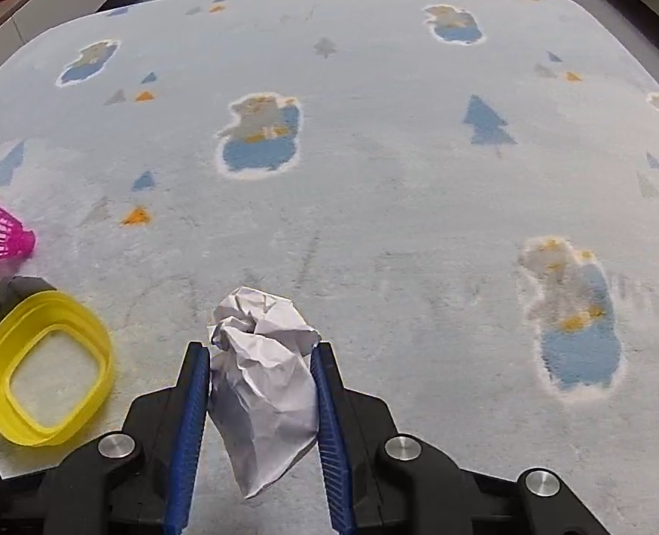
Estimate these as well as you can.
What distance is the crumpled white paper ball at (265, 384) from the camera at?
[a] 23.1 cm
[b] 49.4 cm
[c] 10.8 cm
c
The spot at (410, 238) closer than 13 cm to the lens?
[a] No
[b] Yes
a
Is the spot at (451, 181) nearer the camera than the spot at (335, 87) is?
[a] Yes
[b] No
a
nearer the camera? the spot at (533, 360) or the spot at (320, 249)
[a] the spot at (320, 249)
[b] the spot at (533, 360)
b
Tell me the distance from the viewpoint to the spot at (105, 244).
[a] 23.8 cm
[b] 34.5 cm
a
